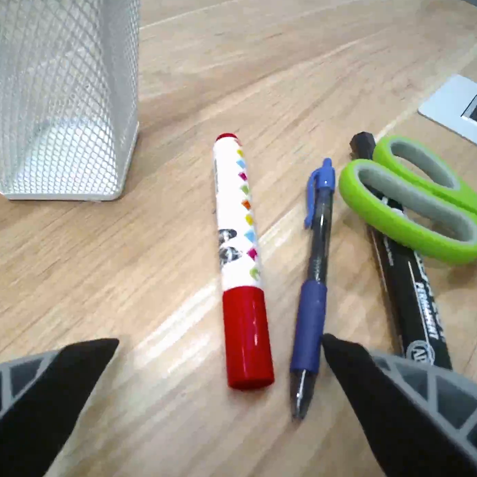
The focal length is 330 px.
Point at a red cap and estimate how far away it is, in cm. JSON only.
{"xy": [248, 339], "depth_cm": 11.8}
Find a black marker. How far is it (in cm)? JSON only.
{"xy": [411, 290], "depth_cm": 13.1}
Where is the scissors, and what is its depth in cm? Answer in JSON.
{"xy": [447, 214], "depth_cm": 14.5}
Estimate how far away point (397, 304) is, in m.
0.133
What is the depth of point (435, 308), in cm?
12.4
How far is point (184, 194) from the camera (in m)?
0.180
